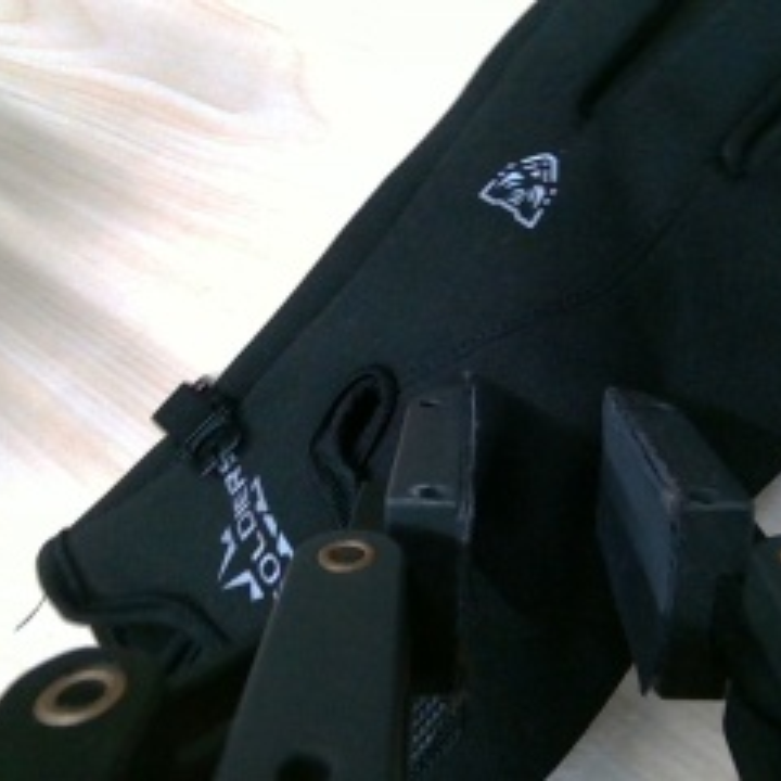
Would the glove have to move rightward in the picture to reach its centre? no
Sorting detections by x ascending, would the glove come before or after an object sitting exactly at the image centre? after
